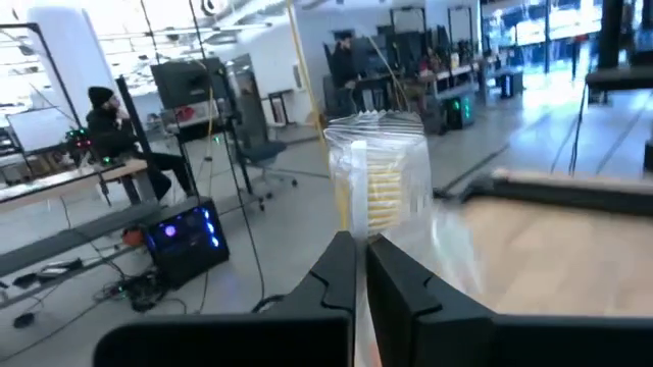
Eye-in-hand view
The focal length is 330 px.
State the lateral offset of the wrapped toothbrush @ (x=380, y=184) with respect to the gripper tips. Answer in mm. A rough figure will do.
right 5
